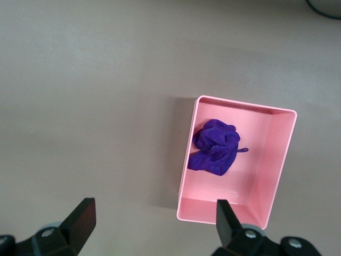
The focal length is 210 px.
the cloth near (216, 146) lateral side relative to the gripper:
Right.
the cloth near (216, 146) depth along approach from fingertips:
14.8 inches.
